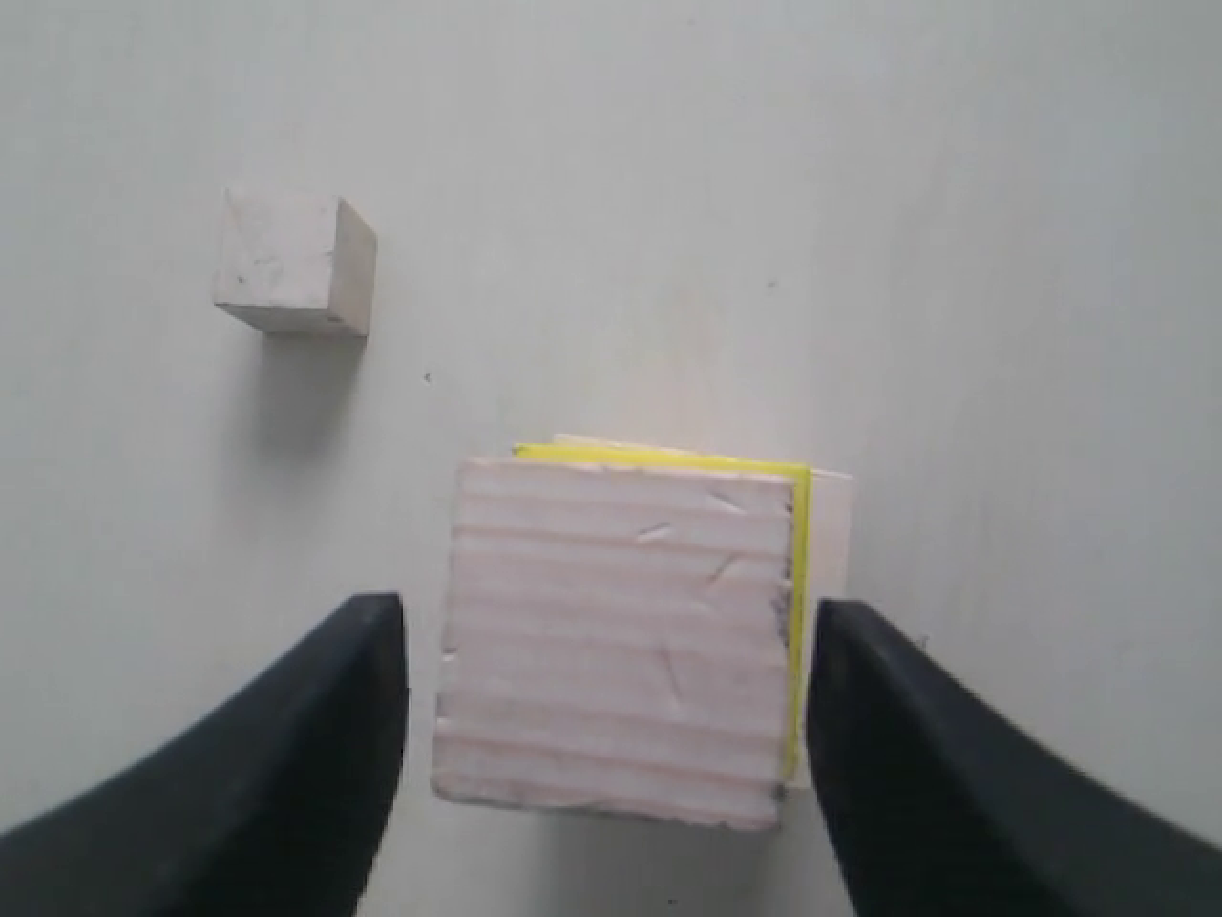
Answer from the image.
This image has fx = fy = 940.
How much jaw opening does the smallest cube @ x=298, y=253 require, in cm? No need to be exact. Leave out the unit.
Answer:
5
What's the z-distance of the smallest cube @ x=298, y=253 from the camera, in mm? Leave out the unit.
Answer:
305
